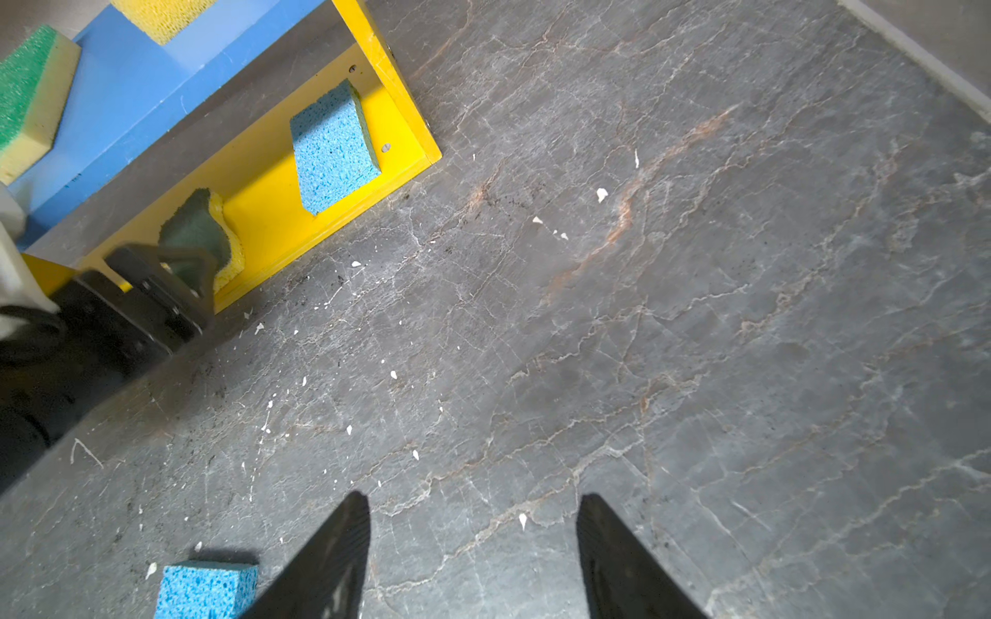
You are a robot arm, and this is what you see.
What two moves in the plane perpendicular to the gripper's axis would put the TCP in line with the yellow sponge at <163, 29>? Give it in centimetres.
Move the gripper 19.6 cm left and 13.8 cm up.
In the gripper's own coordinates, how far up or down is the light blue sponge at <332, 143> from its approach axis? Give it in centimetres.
Move the gripper 7.4 cm up.
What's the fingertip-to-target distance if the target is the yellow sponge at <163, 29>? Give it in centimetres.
Estimated at 31.2 cm.
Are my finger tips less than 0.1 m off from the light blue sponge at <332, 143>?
no
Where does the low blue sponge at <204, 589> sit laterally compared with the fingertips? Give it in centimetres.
19.1 cm left, approximately.
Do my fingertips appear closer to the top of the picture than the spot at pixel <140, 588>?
Yes.
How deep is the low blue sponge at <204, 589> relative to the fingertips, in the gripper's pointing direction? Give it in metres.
Approx. 0.070 m.
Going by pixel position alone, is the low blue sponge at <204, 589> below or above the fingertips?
The low blue sponge at <204, 589> appears below the fingertips in the photo.
